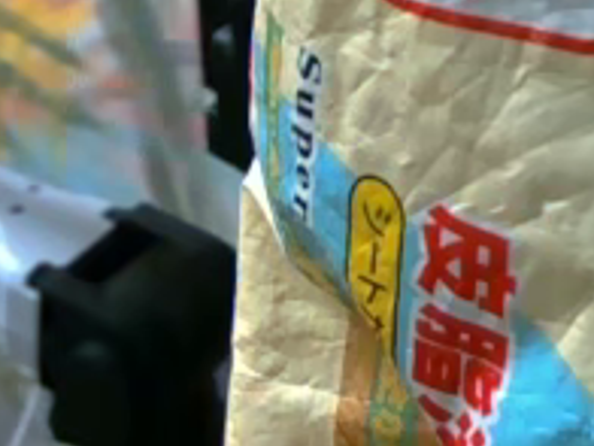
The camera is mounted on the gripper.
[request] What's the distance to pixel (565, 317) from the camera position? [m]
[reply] About 0.071 meters.
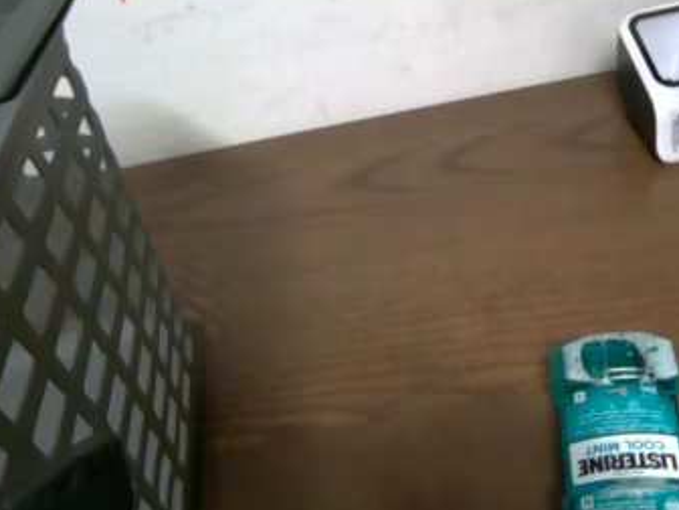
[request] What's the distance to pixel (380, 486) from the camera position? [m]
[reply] About 0.393 meters.
